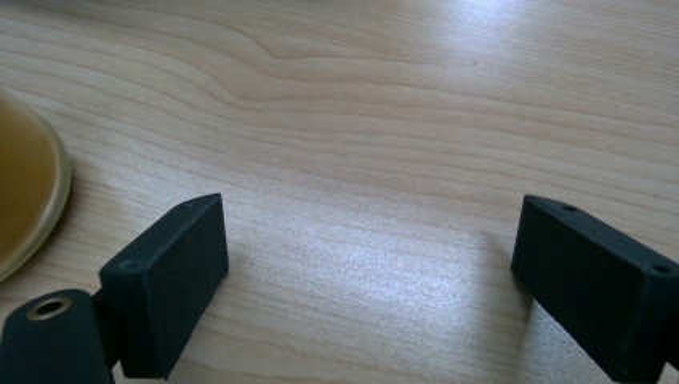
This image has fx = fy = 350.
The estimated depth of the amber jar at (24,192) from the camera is 5 inches.
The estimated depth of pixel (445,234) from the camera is 6 inches.
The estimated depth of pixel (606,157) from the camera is 6 inches.
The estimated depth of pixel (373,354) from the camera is 5 inches.
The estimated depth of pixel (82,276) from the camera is 5 inches.
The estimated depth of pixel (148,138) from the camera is 7 inches.
